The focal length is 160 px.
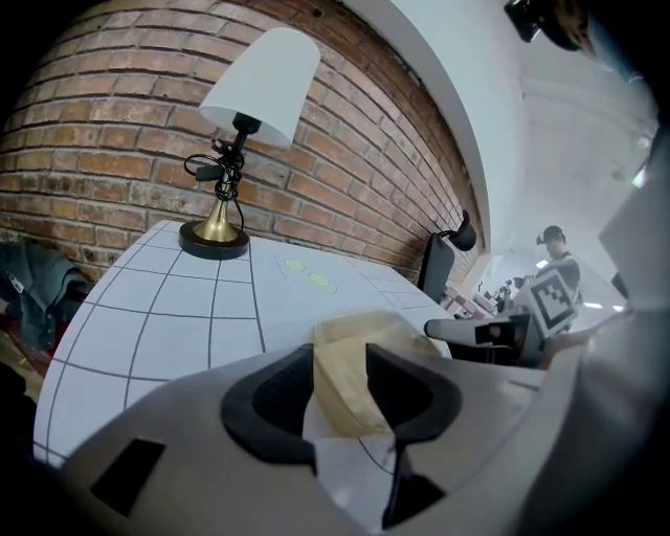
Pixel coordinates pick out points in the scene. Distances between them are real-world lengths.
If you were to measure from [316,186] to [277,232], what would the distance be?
0.545ft

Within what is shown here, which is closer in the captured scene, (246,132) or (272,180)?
(246,132)

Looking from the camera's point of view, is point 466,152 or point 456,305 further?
point 456,305

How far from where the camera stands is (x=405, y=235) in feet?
2.350

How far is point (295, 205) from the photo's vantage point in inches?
15.92

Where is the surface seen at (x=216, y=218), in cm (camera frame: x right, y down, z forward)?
(-20.8, -8.6, 22.8)

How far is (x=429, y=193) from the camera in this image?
647mm

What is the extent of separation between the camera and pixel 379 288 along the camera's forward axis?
16.67 inches

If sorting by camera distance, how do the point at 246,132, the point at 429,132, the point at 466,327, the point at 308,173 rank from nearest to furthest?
the point at 466,327 < the point at 246,132 < the point at 308,173 < the point at 429,132

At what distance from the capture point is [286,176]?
0.351m

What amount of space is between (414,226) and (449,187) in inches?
13.32

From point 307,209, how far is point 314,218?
3.5 cm

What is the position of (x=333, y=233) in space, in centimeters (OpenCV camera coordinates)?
(-1.1, -11.2, 51.3)

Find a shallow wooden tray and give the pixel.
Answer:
[365,332]

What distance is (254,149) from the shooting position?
0.283m

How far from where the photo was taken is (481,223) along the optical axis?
1.276m

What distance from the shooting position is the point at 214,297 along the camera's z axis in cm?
16.4

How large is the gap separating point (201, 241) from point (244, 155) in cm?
22.1
